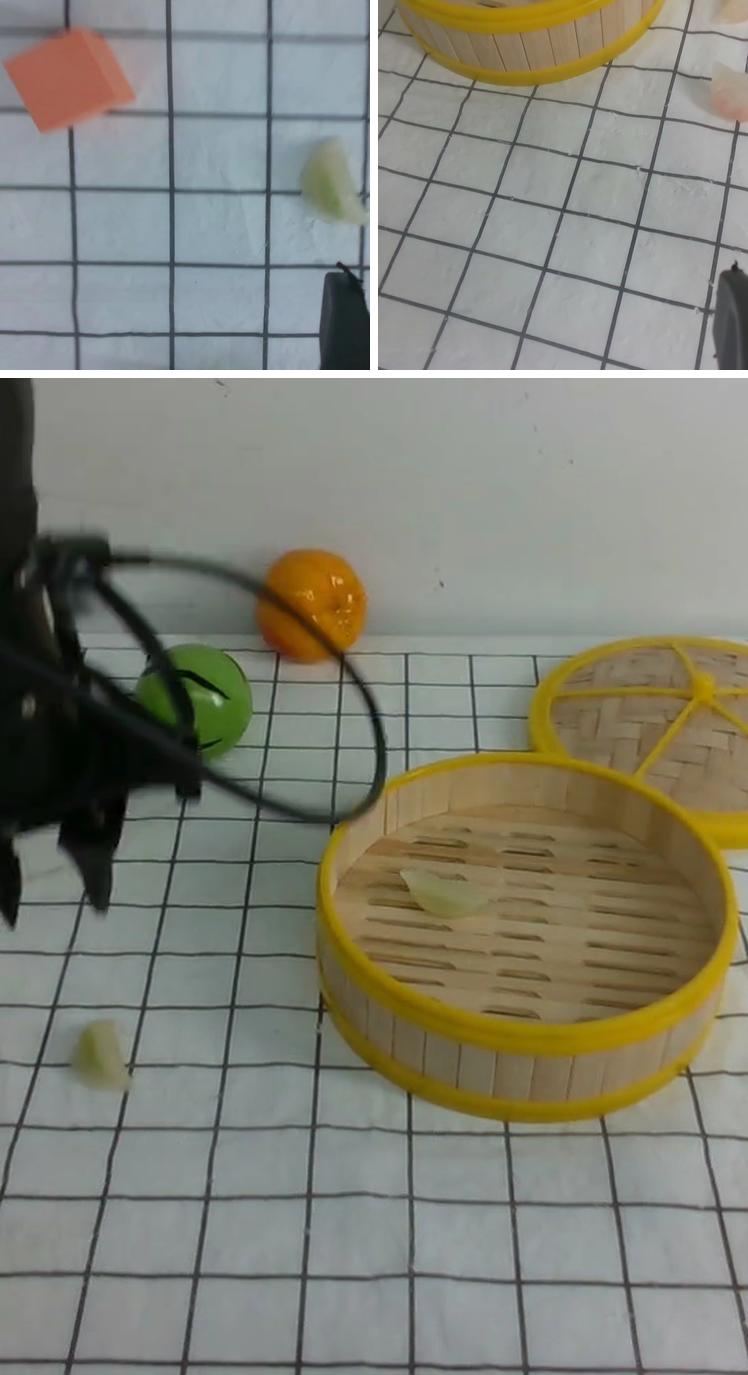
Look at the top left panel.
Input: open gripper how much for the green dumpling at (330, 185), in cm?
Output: 2.7 centimeters
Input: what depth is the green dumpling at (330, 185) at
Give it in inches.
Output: It's about 9.2 inches away.
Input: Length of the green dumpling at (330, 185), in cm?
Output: Best guess, 4.1 centimeters.
